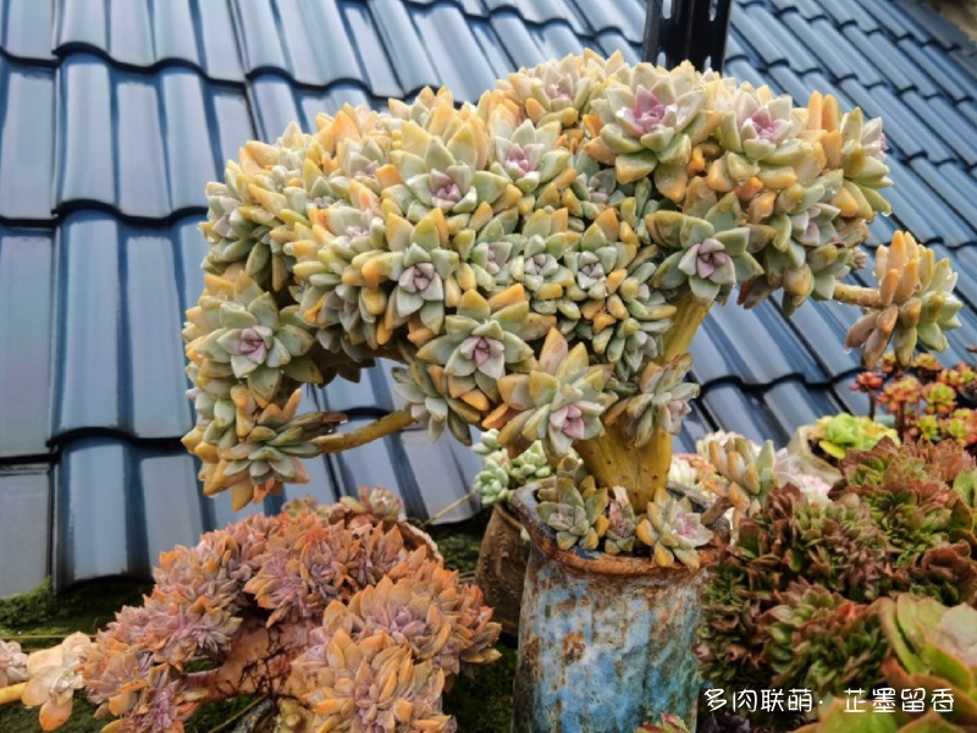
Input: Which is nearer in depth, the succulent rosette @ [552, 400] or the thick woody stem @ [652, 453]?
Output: the succulent rosette
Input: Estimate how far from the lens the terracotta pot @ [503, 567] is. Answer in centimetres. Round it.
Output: 85 centimetres
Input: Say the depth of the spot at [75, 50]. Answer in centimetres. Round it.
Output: 111 centimetres
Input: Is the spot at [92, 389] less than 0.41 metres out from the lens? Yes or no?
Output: no
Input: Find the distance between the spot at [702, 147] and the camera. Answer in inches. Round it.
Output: 23 inches
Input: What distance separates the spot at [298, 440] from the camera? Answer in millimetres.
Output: 619 millimetres
